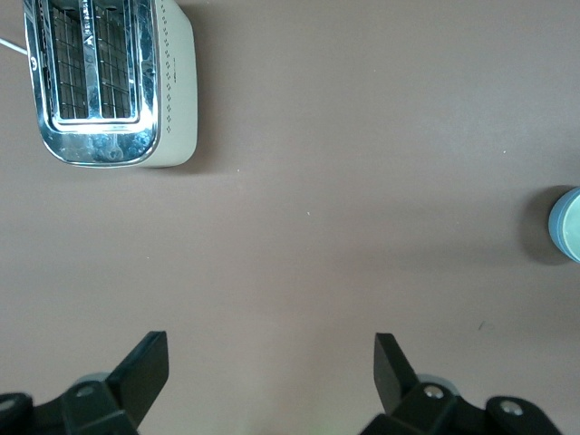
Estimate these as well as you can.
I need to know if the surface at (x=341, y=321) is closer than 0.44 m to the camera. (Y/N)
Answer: N
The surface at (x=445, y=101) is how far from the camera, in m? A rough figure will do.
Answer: 0.57 m
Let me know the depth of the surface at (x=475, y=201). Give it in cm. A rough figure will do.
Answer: 59 cm
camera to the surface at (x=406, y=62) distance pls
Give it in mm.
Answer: 563 mm
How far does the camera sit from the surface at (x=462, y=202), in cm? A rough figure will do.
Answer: 59 cm
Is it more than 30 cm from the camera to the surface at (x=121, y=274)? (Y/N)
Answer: Y
